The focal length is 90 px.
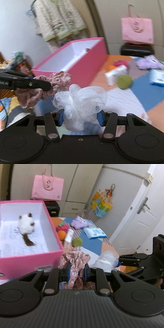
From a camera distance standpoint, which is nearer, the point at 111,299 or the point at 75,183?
the point at 111,299

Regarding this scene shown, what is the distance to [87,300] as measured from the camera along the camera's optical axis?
0.174ft

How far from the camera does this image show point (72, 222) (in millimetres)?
472

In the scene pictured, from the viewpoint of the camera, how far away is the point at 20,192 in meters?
0.710

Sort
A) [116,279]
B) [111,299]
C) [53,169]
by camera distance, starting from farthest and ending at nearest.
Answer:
[53,169] > [116,279] > [111,299]

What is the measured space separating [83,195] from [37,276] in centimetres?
130.3

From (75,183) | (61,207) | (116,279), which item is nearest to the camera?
(116,279)

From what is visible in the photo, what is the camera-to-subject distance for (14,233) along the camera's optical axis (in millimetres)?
304

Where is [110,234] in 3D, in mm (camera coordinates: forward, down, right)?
(1019, -129, 316)

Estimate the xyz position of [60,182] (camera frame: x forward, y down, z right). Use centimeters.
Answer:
(79.0, -65.1, -21.4)

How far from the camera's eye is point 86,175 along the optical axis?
0.926 m

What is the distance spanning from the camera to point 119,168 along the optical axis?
72.9cm

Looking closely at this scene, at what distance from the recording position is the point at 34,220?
1.298ft

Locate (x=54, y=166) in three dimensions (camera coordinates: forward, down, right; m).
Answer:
(0.681, -0.815, -0.272)

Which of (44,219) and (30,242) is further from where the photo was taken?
(44,219)

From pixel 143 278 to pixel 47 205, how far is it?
950 millimetres

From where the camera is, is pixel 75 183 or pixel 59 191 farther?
pixel 75 183

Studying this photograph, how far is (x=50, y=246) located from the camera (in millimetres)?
289

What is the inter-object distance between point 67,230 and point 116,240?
82.9cm

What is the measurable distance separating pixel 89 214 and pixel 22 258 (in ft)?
4.102

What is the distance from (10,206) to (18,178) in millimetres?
665

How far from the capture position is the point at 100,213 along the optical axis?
38.66 inches

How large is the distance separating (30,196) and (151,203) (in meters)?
1.383
